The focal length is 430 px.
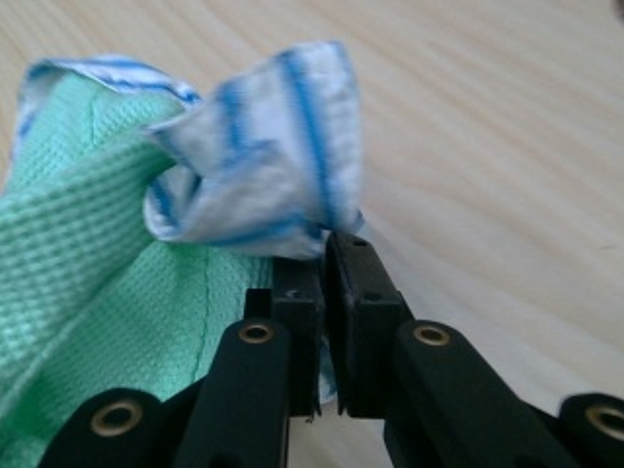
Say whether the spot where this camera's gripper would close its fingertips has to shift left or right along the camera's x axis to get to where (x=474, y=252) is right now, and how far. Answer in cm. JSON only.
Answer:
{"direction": "right", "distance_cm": 5.3}

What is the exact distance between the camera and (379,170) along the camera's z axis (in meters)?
0.15

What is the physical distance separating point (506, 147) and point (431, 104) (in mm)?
32

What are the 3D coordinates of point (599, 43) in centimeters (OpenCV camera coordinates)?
(12.1, -8.0, 18.8)

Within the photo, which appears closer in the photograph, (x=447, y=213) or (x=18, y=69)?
(x=447, y=213)

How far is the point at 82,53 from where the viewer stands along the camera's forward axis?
0.17 m

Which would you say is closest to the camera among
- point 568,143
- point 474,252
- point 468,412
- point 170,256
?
point 468,412

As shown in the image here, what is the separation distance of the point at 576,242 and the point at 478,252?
0.03m

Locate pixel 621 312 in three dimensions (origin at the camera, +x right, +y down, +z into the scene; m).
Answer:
(0.091, 0.023, 0.133)

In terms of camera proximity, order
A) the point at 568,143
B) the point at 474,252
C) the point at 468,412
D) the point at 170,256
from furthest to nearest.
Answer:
the point at 568,143 → the point at 474,252 → the point at 170,256 → the point at 468,412

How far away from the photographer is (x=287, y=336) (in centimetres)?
6.8

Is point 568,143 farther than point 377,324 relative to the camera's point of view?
Yes

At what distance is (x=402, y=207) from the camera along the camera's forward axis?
0.15 m

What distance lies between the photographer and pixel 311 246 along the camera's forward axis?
0.09 meters

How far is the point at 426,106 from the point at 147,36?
0.12m

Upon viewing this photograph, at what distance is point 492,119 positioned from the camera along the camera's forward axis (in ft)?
0.55

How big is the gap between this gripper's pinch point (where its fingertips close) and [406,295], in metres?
0.04

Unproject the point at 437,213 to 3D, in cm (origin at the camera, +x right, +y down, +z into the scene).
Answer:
(4.2, -0.7, 14.6)

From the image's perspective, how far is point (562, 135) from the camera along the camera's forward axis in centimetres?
16.4

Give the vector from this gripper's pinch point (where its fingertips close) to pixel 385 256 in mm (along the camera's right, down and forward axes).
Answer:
(24, 1, 25)

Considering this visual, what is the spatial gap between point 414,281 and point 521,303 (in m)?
0.03

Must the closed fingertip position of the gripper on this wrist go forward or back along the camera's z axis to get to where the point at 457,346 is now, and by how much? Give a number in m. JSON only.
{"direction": "back", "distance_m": 0.045}

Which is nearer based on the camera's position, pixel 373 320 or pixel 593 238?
pixel 373 320

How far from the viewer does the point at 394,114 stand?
16.5 cm

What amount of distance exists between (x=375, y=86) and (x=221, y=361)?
140 mm

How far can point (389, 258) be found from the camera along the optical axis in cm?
13.8

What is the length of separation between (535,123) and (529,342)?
8.5 cm
